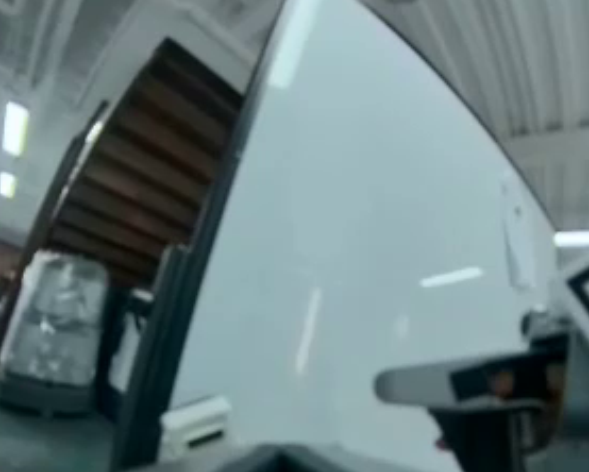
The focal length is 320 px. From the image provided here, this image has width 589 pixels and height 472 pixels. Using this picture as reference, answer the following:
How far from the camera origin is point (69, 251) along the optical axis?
2.267m

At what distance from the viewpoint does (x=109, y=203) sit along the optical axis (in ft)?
7.963

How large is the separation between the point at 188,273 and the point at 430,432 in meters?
0.397

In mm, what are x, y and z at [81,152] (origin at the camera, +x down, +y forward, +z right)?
(-801, 2520, -1860)

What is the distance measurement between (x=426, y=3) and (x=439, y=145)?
154.4 cm

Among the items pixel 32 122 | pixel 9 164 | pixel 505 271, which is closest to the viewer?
pixel 505 271

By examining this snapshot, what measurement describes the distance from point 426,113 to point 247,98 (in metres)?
0.338

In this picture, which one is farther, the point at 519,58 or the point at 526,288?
the point at 519,58

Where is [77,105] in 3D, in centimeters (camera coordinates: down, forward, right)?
(-117.6, 236.5, -181.1)

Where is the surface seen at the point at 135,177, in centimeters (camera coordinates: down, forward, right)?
(-49.7, 241.1, -126.4)

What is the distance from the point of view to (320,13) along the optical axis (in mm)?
428

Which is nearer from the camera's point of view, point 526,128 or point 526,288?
point 526,288

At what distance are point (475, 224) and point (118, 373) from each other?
240.8 cm

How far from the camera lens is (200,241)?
262 mm

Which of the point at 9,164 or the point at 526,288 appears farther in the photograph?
the point at 9,164

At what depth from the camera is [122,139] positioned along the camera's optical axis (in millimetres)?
2248

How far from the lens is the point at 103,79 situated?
84.34 inches

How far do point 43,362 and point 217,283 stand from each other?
7.493 feet

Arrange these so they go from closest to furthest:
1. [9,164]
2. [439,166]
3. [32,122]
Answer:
[439,166], [32,122], [9,164]

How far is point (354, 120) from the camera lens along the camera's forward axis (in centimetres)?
41.0

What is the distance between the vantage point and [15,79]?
6.718ft

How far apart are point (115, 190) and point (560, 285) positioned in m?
2.742

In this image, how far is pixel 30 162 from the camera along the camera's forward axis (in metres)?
3.063
